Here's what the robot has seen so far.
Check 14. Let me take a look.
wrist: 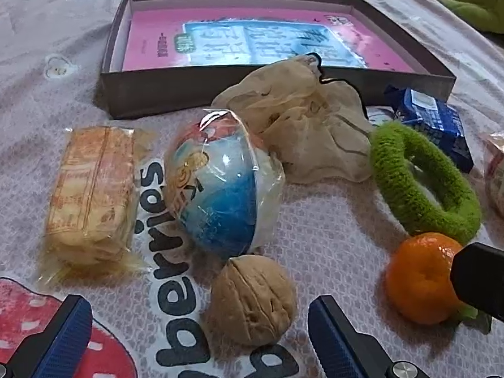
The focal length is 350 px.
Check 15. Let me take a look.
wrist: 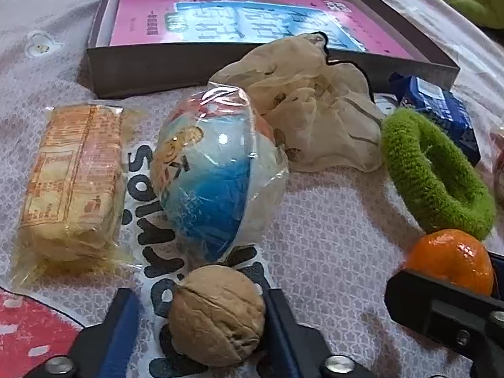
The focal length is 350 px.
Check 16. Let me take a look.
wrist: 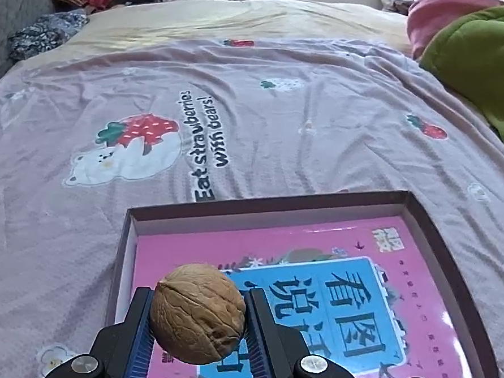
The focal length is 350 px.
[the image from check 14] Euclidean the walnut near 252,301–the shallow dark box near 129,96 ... 16.9 centimeters
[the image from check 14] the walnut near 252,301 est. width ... 3.2 centimeters
